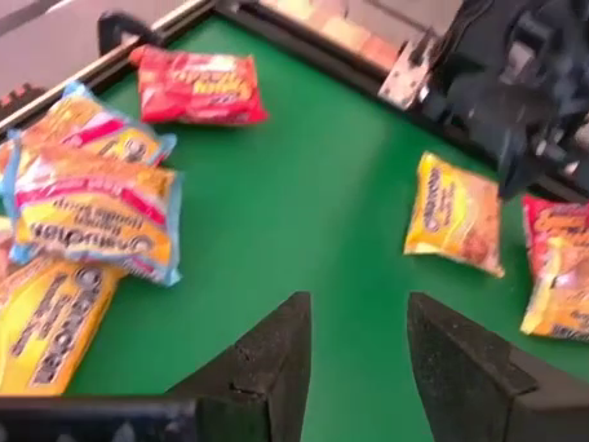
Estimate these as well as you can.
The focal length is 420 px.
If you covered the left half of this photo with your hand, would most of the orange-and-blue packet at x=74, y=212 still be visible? no
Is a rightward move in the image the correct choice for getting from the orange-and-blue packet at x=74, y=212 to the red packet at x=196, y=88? yes
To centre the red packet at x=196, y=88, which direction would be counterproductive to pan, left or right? right
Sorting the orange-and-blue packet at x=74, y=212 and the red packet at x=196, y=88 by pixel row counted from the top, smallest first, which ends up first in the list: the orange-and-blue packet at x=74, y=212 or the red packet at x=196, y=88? the red packet
